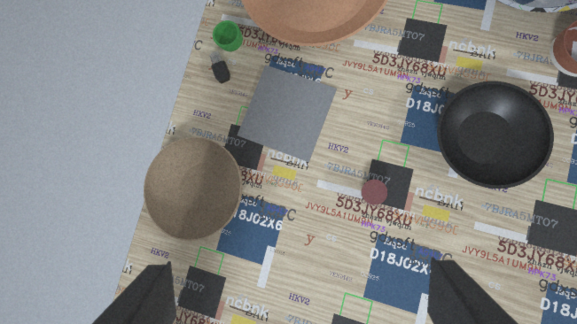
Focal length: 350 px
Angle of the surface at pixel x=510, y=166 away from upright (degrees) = 53
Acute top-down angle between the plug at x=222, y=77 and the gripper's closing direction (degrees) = 69
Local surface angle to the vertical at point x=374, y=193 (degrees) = 90
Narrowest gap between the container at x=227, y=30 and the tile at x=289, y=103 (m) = 0.04
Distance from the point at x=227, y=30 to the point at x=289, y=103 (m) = 0.12
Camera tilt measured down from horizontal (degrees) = 78
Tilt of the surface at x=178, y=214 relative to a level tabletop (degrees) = 38
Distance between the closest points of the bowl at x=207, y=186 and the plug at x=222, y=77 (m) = 0.07
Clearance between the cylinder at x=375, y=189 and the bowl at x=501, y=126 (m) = 0.06
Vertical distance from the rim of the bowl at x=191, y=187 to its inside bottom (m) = 0.03
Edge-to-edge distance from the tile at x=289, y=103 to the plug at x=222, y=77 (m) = 0.03
